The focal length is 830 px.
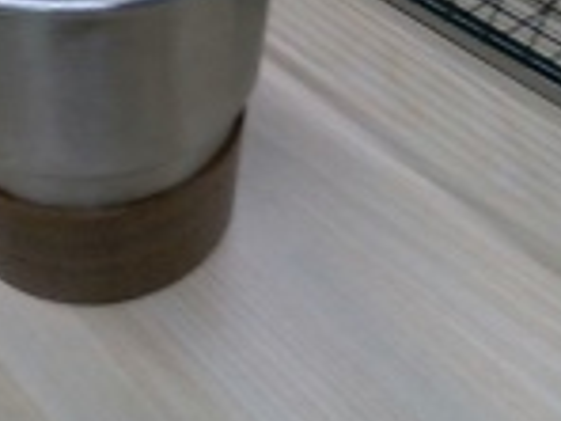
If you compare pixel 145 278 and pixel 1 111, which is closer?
pixel 1 111

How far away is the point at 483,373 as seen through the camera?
0.185 metres

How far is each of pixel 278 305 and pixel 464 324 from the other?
41 millimetres

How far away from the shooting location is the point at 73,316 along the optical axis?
17.8 cm

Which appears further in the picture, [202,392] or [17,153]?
[202,392]

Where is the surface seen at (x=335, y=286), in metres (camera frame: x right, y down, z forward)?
(0.012, 0.017, 0.194)

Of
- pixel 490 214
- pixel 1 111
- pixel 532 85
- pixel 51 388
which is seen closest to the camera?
pixel 1 111

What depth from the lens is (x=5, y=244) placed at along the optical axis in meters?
0.168

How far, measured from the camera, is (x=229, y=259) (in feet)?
0.636

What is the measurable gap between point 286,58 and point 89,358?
111 millimetres

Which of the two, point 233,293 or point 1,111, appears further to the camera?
point 233,293

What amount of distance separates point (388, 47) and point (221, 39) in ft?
0.405

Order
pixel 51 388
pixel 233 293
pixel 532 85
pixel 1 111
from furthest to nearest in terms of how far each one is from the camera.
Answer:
pixel 532 85
pixel 233 293
pixel 51 388
pixel 1 111

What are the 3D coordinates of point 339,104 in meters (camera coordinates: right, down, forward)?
(0.015, -0.030, 0.233)

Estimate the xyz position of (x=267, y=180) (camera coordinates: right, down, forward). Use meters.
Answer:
(-0.004, -0.008, 0.212)

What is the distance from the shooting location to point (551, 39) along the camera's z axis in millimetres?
257

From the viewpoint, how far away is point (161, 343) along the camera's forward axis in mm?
177

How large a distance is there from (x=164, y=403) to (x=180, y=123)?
5.9cm

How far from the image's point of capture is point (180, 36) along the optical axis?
0.419 ft

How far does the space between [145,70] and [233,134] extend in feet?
0.156

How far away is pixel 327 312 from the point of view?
189 mm

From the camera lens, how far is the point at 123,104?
13.5 centimetres
